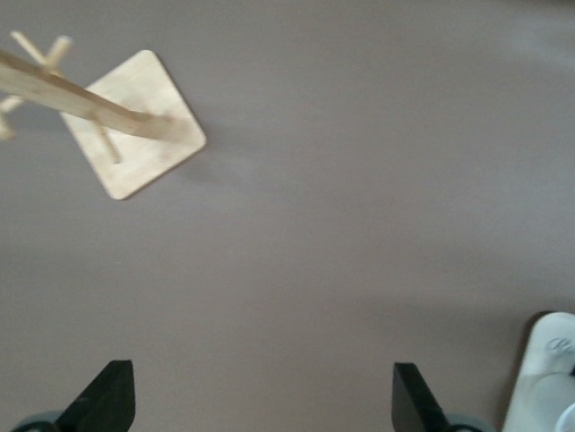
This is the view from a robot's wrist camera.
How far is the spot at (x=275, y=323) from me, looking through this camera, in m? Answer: It's 0.624 m away.
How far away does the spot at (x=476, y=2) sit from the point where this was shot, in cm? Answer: It's about 58.7 cm away.
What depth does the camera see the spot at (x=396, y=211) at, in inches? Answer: Close to 23.8 in.
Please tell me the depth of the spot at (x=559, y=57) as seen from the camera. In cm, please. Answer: That's 57.9 cm.
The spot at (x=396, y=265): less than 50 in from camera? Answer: yes
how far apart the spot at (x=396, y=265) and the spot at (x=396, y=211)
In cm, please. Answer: Around 7.5 cm, point to point.
